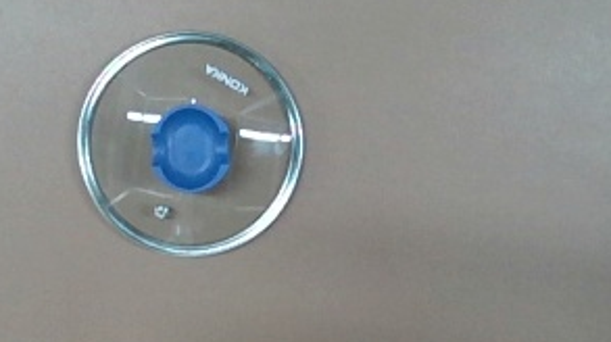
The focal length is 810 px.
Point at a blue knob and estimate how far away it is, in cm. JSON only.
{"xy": [192, 138], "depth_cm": 57.1}
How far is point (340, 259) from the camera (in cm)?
64.7
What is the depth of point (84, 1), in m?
0.61
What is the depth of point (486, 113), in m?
0.63
